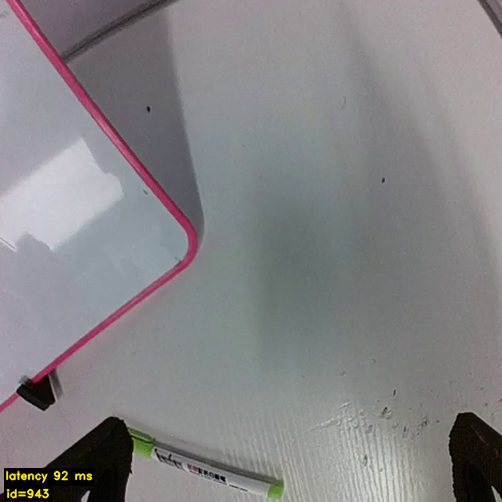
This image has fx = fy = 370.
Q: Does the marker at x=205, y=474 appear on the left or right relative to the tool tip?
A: Left.
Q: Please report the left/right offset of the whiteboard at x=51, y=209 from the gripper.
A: Left by 0.151 m.
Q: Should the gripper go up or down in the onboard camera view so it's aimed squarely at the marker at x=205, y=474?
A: Down.
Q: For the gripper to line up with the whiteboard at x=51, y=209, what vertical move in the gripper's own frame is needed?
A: Up by 0.024 m.
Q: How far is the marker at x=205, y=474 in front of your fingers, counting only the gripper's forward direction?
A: 0.074 m.
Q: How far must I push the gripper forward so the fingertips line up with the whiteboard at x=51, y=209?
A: 0.128 m.
